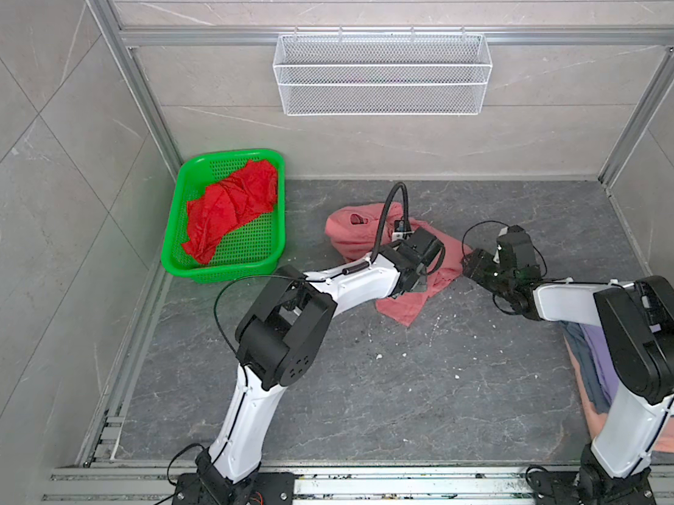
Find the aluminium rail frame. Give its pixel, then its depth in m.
(397, 502), 0.753 m
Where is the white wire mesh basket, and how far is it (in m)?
(329, 79), 0.898 m
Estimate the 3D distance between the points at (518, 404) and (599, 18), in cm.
80.1
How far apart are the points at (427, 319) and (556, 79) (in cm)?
62.7
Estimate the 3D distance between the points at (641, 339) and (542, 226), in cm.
64.6
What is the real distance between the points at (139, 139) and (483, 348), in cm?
92.4
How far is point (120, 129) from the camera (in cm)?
97.8
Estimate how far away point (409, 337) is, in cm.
93.8
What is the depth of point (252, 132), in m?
1.14
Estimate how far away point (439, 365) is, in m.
0.90
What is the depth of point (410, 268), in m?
0.73
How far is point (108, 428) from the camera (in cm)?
84.8
